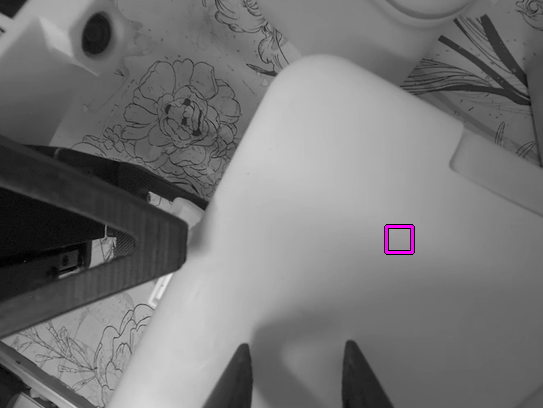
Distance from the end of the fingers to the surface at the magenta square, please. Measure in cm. 5.3
